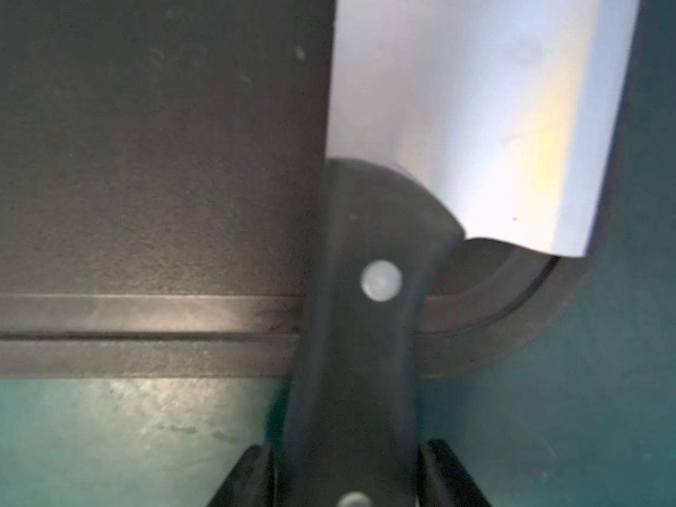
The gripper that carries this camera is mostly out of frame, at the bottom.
Q: Determine which is closer to the fingertips between the blade and the black handle.
A: the black handle
